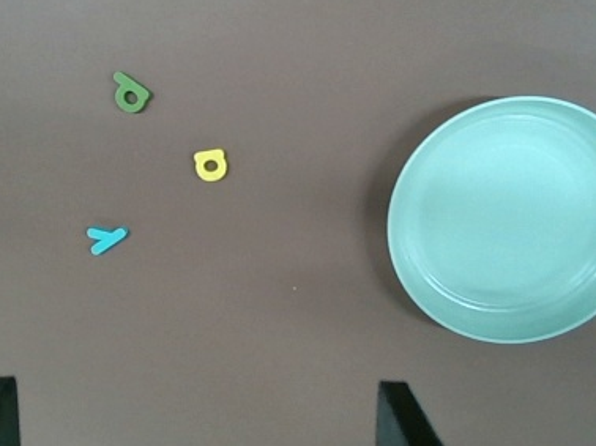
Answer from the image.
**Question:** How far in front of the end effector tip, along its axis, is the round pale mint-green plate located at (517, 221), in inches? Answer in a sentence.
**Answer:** The along-axis distance from the fingertips to the round pale mint-green plate located at (517, 221) works out to 12.6 in.

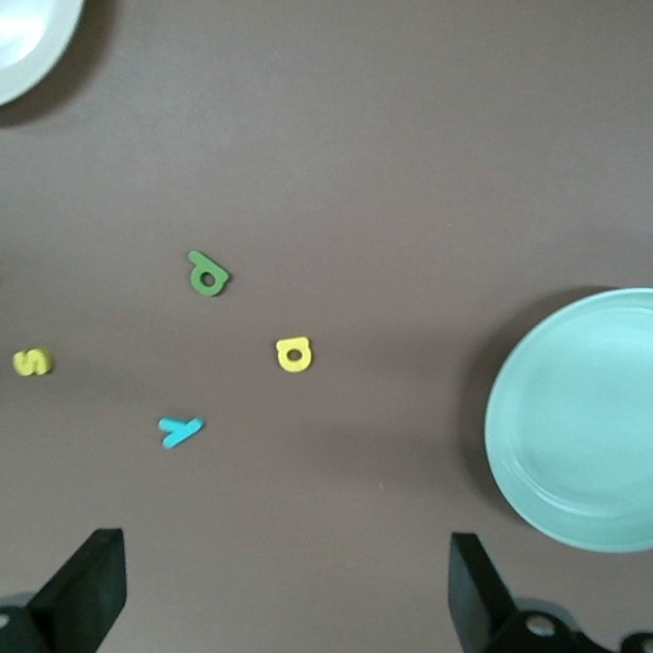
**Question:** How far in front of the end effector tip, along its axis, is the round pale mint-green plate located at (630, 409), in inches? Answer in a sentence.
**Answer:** The along-axis distance from the fingertips to the round pale mint-green plate located at (630, 409) works out to 9.5 in.

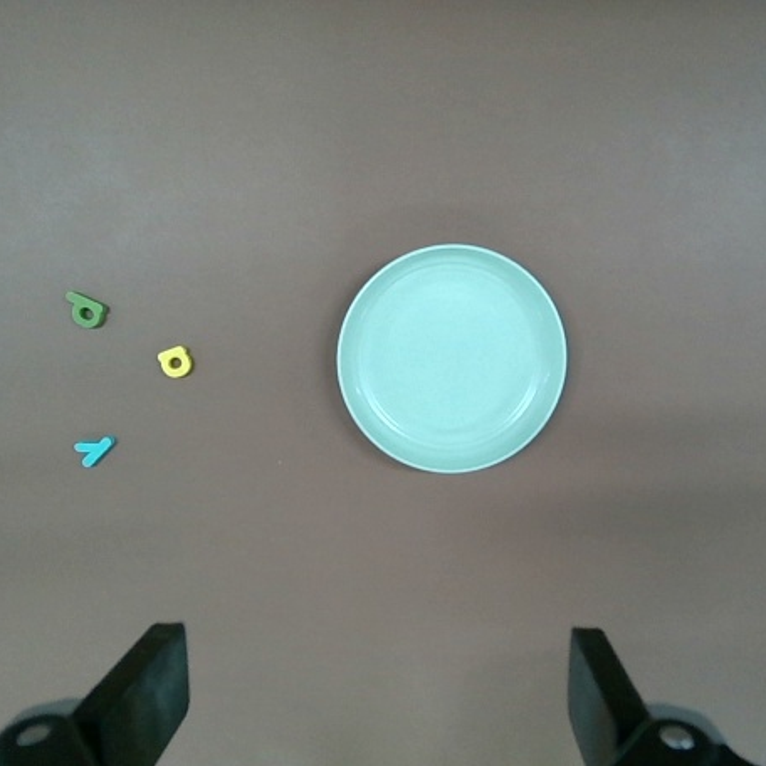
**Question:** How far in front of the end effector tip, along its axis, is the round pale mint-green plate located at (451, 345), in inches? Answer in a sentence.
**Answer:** The along-axis distance from the fingertips to the round pale mint-green plate located at (451, 345) works out to 16.7 in.

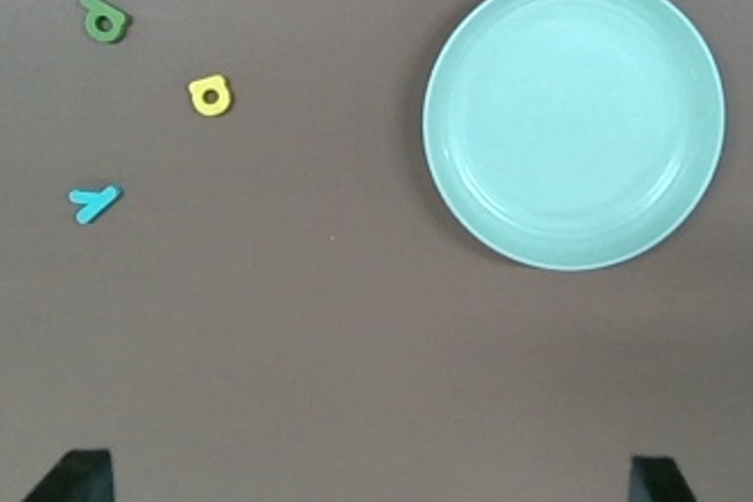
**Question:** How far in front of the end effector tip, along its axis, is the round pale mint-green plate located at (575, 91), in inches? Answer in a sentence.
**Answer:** The along-axis distance from the fingertips to the round pale mint-green plate located at (575, 91) works out to 17.1 in.

